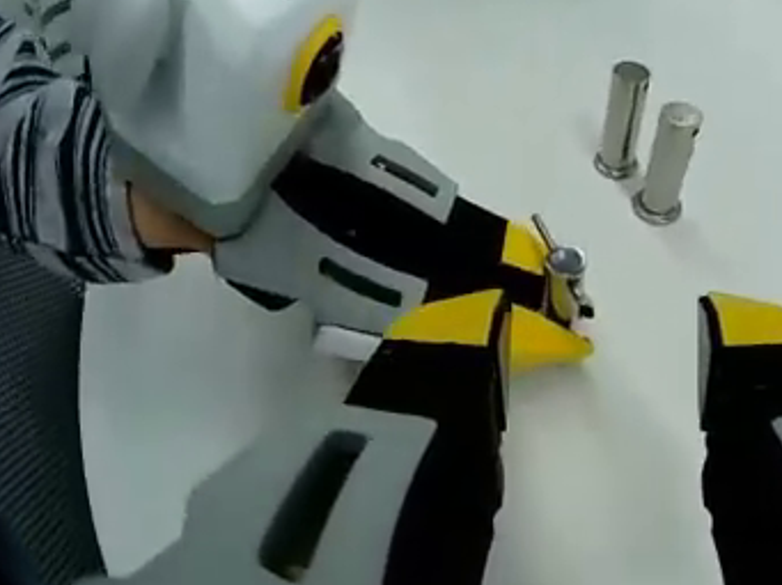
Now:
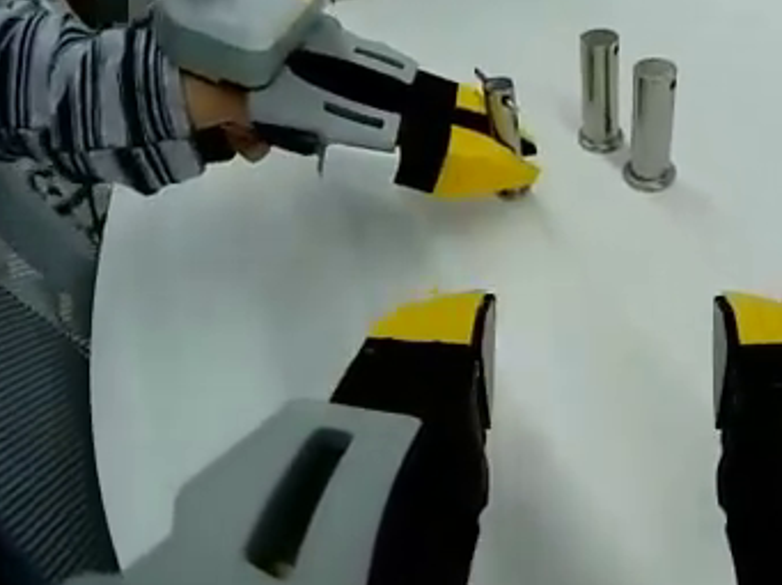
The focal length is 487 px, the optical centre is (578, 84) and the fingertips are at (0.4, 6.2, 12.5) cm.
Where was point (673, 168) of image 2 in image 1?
[679, 206]
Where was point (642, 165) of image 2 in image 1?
[652, 198]
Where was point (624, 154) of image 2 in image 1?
[636, 184]
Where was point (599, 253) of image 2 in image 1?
[599, 278]
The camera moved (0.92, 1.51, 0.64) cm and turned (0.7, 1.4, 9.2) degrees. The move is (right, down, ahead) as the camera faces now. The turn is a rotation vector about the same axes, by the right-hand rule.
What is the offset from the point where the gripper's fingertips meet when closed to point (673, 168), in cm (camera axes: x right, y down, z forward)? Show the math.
In image 1: (679, 206)
Lens distortion: small
Corrected for the turn = (679, 206) rotated by (-0.7, -1.4, -9.2) degrees = (686, 195)
Shift in y = 195 − 168 = 27 px
Pixels from centre = 195 − 84 = 111 px
Depth = (focal length × move down − pixels from centre × move ahead) ÷ shift = (487 × 1.51 − 111 × 0.64) ÷ 27 = (735.37 − 71.04) ÷ 27 = 664.33 ÷ 27 = 24.6 cm
Right of the camera ≈ 4.9 cm
Down from the camera ≈ 4.4 cm
Offset = (right, down, depth) − fingertips = (4.9, 4.4, 24.6) − (0.4, 6.2, 12.5) = (4.5, -1.8, 12.1) cm
Is that point where the fingertips would close? no
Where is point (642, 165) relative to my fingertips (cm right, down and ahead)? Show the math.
In image 1: (652, 198)
Lens distortion: too large to triangulate
Depth by eye ≈ 23.2 cm
Right of the camera = (x − centre x) × depth ÷ focal length = (642 − 578) × 23.2 ÷ 487 = 3.0 cm
Down from the camera = (y − centre y) × depth ÷ focal length = (165 − 84) × 23.2 ÷ 487 = 3.9 cm
Offset = (right, down, depth) − fingertips = (3.0, 3.9, 23.2) − (0.4, 6.2, 12.5) = (2.6, -2.3, 10.7) cm
Is that point where the fingertips would close? no
